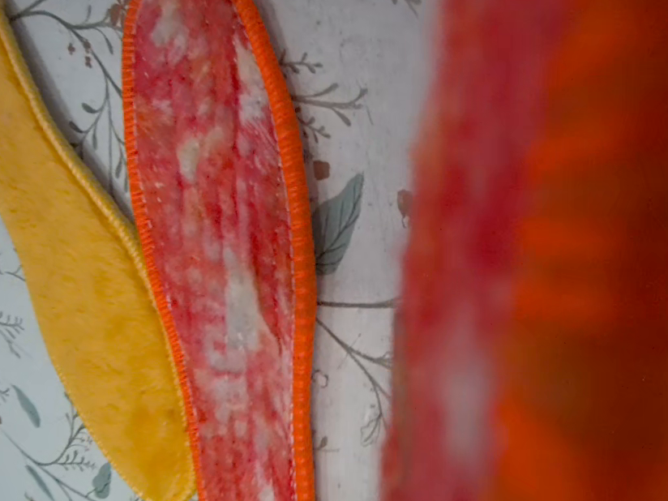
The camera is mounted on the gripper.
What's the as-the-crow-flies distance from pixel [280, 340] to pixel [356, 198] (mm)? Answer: About 47 millimetres
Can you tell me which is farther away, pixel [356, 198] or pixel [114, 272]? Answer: Pixel [114, 272]
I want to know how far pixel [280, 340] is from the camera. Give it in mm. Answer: About 169 millimetres
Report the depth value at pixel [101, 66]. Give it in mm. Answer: About 220 millimetres
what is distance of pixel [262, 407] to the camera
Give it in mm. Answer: About 180 millimetres
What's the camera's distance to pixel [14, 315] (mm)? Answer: About 299 millimetres
